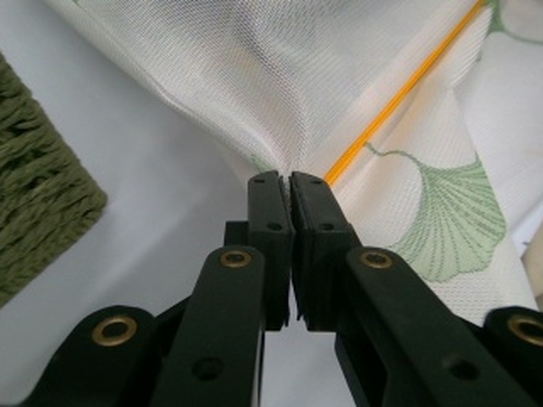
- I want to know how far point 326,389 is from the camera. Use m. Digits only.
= 0.146
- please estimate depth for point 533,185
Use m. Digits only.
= 0.203
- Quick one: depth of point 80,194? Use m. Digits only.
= 0.123
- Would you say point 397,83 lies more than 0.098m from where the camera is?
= Yes
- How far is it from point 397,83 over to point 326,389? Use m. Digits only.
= 0.147
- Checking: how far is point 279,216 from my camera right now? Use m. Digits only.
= 0.089
